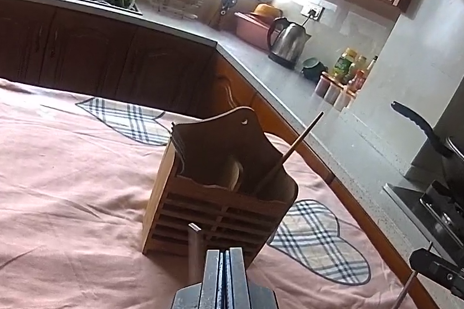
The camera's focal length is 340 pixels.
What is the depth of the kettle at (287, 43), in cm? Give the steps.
True size: about 19.8 cm
Opposite edges: (267, 32), (302, 51)
Size in pixels = sqrt((302 - 267)^2 + (51 - 32)^2) = 40 px
Distance from the camera = focal length * true size / size in pixels = 340 * 19.8 / 40 = 168.3 cm
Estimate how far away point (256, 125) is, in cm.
39.6
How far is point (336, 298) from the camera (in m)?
0.447
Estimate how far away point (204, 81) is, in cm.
149.4
